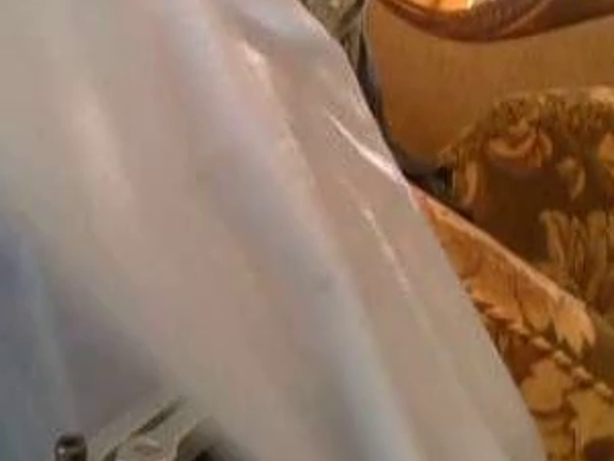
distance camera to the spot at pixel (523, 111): 53.0 inches
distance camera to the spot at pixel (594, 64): 62.3 inches
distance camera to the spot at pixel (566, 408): 28.6 inches
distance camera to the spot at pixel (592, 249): 50.7 inches
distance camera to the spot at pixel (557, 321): 29.8 inches
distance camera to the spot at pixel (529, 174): 51.5 inches
